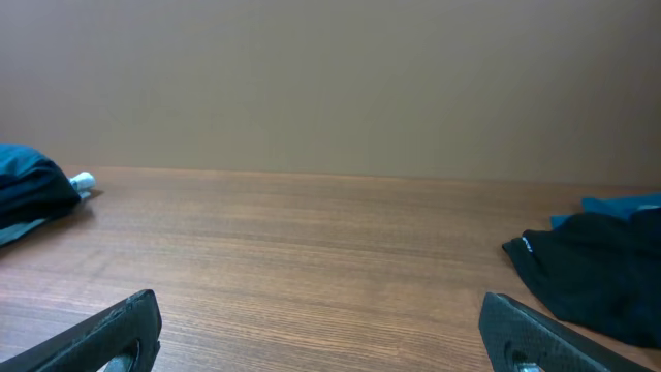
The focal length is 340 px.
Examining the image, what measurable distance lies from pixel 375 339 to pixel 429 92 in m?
0.394

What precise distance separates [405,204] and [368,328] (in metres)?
0.248

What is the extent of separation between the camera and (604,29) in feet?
1.509

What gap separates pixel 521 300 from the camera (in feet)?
1.100

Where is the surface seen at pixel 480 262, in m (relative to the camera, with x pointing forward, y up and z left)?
(0.390, -0.091, -0.179)

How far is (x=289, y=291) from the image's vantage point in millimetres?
363

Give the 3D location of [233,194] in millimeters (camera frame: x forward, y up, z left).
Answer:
(585, -17, 163)

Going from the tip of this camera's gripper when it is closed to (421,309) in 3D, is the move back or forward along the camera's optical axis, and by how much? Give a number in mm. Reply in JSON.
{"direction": "forward", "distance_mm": 237}

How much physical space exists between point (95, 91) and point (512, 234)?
780 millimetres

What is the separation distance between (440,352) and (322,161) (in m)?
0.411

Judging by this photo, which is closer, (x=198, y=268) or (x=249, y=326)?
(x=249, y=326)

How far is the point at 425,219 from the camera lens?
0.480 metres

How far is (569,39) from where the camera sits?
47.2 cm

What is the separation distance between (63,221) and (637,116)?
904 mm

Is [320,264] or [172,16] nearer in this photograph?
[320,264]

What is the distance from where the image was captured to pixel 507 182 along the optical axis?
0.576m

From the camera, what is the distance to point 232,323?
1.073ft

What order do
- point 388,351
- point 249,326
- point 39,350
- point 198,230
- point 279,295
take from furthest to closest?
point 198,230, point 279,295, point 249,326, point 388,351, point 39,350

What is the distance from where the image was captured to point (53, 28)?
61.4 centimetres

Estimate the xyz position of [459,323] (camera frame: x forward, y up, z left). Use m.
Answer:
(0.313, -0.131, -0.124)

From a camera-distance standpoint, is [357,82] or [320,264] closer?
[320,264]

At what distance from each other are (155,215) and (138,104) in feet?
0.843

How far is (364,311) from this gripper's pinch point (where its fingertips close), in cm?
25.8

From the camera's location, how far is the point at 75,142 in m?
0.729

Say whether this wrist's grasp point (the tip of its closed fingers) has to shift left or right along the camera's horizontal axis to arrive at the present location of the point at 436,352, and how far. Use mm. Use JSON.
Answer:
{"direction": "right", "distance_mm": 94}

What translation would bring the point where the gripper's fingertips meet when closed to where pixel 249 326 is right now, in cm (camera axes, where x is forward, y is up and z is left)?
(22.8, -10.2, 7.5)

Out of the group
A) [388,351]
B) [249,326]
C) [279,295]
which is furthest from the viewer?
[279,295]
